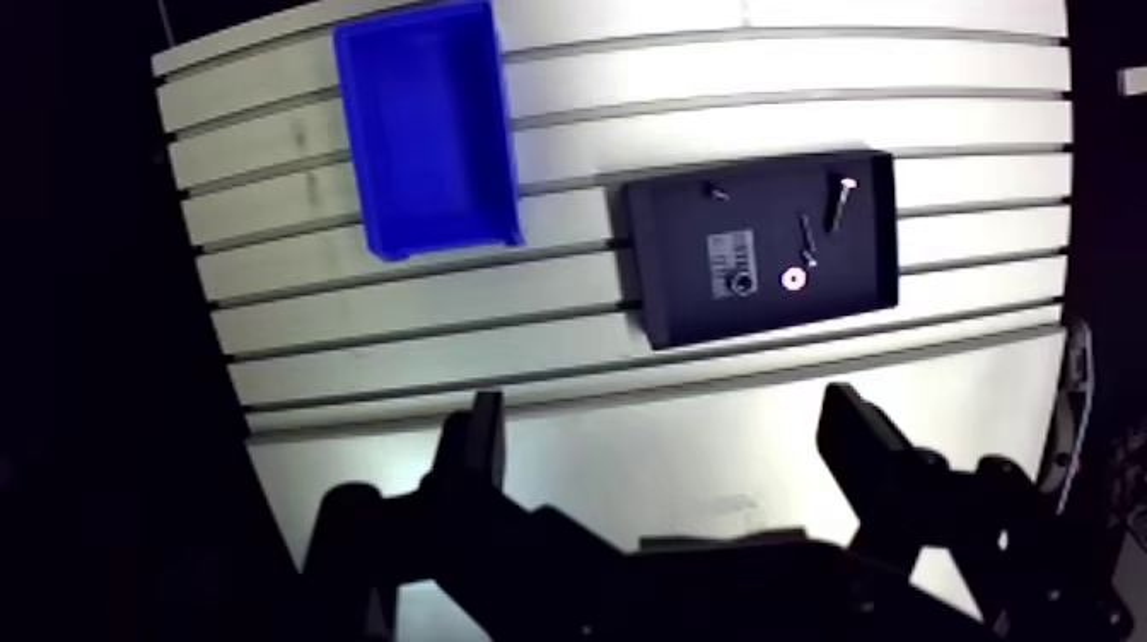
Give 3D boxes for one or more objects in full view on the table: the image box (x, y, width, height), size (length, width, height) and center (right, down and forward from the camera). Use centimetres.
- black tray: [623, 150, 277, 198]; [21.5, 13.3, 2.9]; [15.3, -5.5, 48.3] cm

